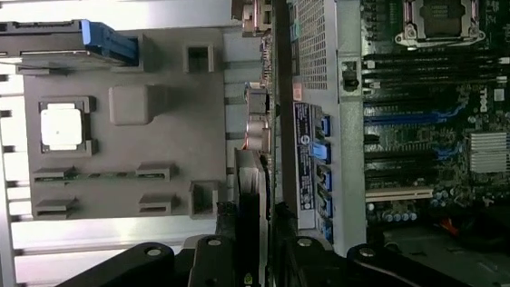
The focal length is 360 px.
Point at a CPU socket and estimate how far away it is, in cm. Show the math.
Position in the image: (440, 4)
Edge pixels: (403, 13), (478, 10)
Size in the image = sqrt((478 - 403)**2 + (13 - 10)**2) = 75 px
True size ~ 8.5 cm
Depth = focal length * true size / size in the image = 360 * 8.5 / 75 = 40.8 cm
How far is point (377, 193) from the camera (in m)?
0.388
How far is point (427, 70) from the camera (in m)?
0.392
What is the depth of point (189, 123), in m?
0.403
